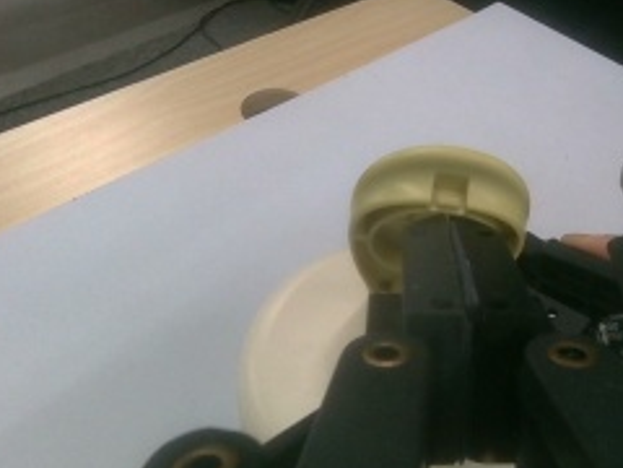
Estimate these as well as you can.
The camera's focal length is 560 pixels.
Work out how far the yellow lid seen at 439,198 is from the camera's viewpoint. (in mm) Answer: 119 mm
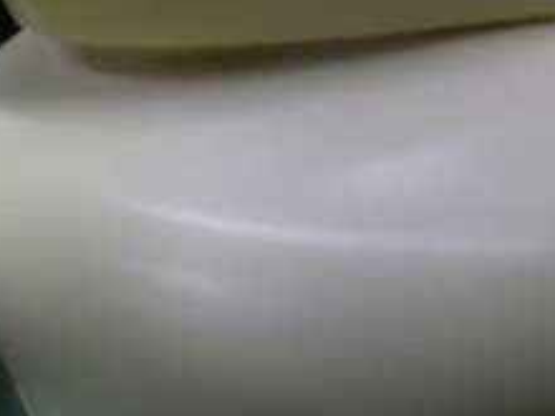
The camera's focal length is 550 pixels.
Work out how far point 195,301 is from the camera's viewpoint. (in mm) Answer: 46 mm
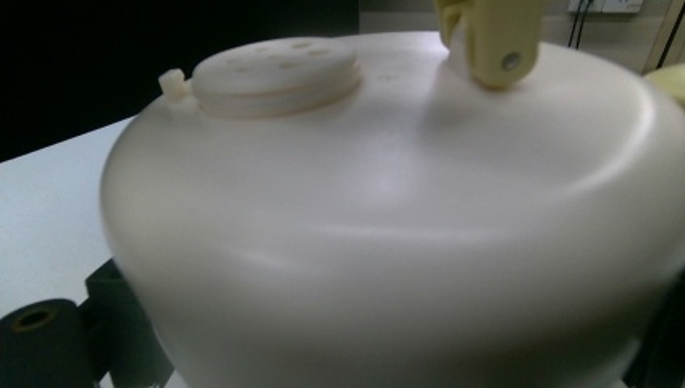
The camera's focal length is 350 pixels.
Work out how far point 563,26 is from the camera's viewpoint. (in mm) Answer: 1044 mm
